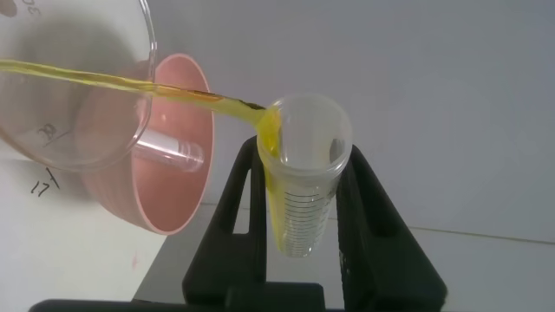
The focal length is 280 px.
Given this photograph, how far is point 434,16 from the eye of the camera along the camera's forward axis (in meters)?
0.252

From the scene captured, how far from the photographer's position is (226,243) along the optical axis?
0.247ft

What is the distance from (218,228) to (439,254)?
465 millimetres

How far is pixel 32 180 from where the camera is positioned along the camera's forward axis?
0.182 meters

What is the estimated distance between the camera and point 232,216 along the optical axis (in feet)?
0.280

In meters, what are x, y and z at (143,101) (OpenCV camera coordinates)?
(-0.080, -0.035, 0.169)

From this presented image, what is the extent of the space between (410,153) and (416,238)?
161 millimetres

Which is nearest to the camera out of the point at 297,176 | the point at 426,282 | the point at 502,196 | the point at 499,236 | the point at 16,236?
the point at 426,282

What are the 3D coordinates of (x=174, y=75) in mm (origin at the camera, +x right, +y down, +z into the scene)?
(-89, -74, 249)

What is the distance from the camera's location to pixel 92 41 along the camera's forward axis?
0.718ft

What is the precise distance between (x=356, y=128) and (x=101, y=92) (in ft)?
0.837

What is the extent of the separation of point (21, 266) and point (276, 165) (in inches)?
7.69

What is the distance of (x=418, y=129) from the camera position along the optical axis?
319mm

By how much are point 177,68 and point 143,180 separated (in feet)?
0.356

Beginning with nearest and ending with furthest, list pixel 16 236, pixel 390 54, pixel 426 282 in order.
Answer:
pixel 426 282, pixel 16 236, pixel 390 54

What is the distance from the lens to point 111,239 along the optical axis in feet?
0.876

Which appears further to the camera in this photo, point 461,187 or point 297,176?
point 461,187

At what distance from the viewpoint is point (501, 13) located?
0.243 meters

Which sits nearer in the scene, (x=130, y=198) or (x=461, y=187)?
(x=130, y=198)

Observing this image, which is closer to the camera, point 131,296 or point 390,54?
point 390,54

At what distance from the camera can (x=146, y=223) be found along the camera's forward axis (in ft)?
0.624

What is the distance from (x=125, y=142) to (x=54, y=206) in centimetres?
9.0

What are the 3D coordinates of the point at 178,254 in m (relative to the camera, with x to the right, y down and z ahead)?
(-0.155, 0.152, 0.448)
